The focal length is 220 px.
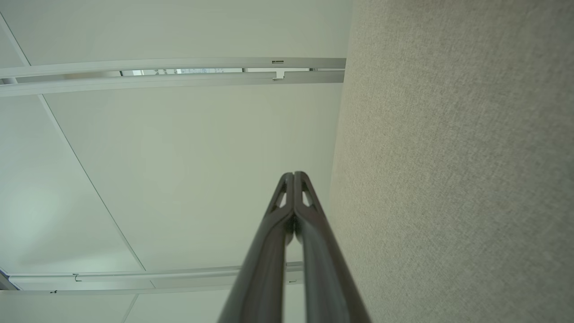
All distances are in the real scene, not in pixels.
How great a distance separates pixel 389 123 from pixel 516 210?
0.457ft

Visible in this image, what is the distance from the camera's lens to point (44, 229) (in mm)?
901

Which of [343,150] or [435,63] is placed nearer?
[435,63]

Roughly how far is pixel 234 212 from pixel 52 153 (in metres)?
0.68

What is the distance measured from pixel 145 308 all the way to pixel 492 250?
1408mm

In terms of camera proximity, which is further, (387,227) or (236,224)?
(236,224)

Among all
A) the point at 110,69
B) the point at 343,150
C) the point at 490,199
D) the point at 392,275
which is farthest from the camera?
the point at 110,69

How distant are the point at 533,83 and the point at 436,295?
17.6 centimetres

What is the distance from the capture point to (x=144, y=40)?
0.62 metres

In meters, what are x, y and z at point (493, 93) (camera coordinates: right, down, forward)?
(0.124, -0.040, 0.128)

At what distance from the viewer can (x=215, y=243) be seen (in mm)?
1012

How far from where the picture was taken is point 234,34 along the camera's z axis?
638 millimetres

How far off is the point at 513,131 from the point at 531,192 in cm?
3.5

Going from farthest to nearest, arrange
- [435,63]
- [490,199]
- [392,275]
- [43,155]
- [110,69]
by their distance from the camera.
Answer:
[43,155] > [110,69] > [392,275] > [435,63] > [490,199]

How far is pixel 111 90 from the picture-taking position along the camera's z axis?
0.67 metres

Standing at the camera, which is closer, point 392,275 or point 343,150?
point 392,275

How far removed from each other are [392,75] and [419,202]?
0.434 feet

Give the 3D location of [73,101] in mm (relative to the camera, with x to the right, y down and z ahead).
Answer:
(-668, -186, 668)

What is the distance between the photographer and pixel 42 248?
3.137ft

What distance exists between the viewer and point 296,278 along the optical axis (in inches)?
43.83

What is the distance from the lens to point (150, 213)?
0.90 m

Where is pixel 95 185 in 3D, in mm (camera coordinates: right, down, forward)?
(-722, 93, 816)

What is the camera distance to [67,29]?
1.918 feet
